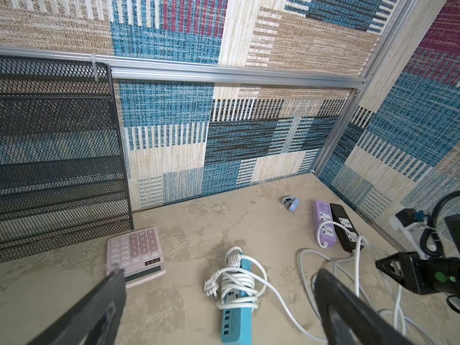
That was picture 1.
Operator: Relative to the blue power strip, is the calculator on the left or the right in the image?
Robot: left
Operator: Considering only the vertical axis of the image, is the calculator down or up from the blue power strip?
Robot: up
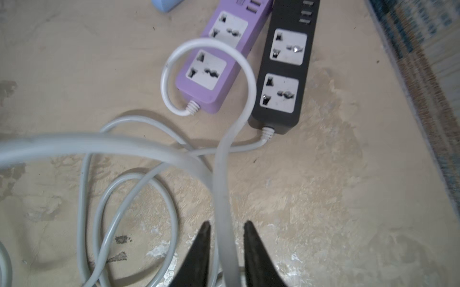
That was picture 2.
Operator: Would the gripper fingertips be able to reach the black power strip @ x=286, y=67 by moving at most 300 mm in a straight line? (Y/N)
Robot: Y
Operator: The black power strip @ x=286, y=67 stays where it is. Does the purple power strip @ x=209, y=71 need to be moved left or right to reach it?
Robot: right
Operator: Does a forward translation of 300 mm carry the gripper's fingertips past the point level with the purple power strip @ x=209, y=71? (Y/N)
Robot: Y
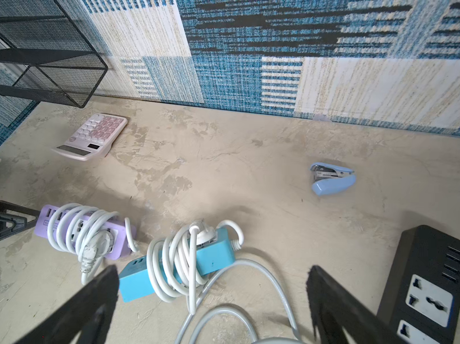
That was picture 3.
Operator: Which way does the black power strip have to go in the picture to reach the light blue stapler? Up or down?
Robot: up
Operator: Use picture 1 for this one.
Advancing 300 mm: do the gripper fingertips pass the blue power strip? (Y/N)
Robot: Y
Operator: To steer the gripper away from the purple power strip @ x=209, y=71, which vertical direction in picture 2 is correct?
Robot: down
